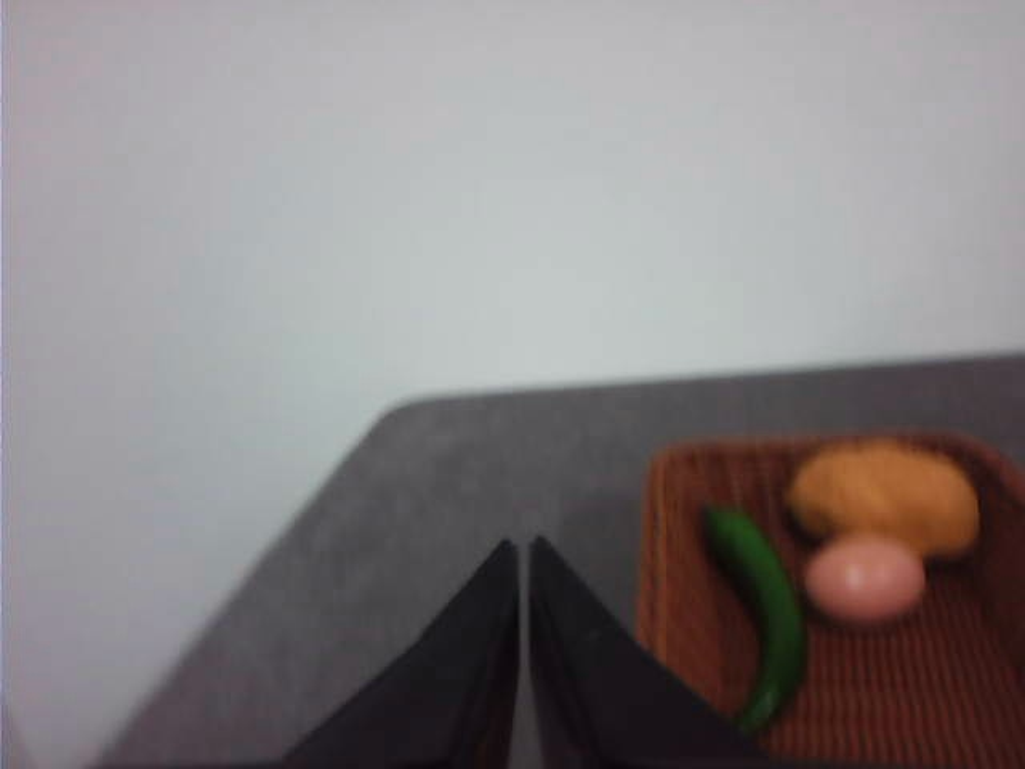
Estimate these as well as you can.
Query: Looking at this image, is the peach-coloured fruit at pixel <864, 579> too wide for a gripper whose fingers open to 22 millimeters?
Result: yes
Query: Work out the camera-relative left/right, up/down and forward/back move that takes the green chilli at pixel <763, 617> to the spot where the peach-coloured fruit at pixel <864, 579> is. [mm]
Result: right: 48 millimeters, up: 19 millimeters and back: 2 millimeters
